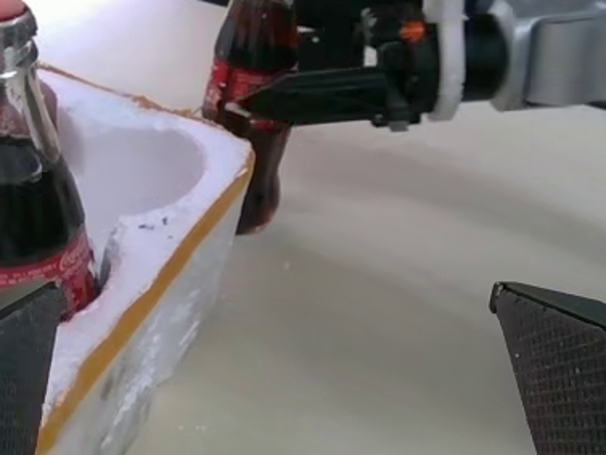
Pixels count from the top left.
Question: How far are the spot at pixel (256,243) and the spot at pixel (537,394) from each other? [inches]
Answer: 11.8 inches

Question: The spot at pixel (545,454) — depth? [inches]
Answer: 3.6 inches

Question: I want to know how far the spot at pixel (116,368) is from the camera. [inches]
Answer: 8.1 inches

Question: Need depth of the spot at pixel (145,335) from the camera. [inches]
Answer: 8.8 inches

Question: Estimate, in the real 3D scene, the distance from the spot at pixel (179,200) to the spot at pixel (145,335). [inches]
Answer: 2.3 inches

